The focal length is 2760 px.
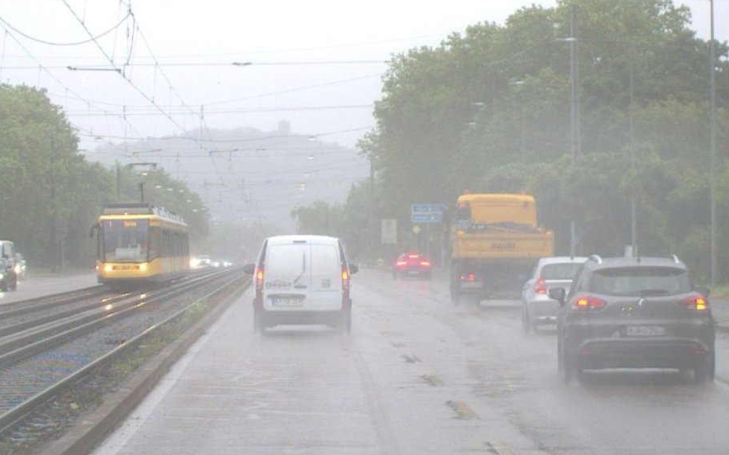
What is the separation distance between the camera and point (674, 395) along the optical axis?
3046 centimetres

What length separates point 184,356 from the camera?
1802 inches

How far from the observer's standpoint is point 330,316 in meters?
47.9

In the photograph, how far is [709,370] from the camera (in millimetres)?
30337

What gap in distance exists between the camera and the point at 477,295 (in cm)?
7105

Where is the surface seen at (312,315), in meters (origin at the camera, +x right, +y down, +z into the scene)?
(-0.90, 1.53, 47.85)

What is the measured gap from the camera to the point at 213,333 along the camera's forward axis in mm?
53684

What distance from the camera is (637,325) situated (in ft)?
99.7

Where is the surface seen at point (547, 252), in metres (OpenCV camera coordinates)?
(4.66, 0.63, 70.31)

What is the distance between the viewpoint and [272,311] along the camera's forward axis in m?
47.9

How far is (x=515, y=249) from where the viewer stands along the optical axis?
70.3m
